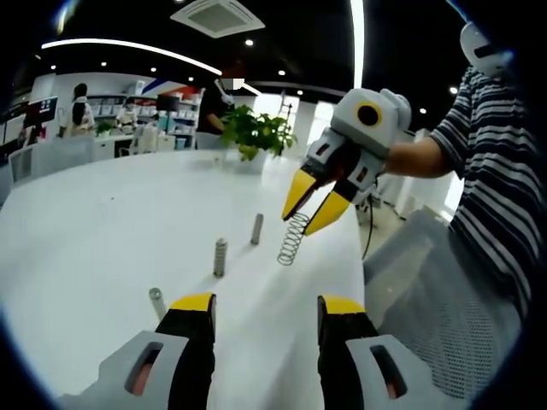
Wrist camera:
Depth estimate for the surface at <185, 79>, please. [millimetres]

3850mm

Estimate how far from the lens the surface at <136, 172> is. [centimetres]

55.7cm

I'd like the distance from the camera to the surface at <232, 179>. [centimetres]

69.5cm

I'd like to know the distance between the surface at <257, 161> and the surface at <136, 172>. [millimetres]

549mm

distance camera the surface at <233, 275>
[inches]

9.6in

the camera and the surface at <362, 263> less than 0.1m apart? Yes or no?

no

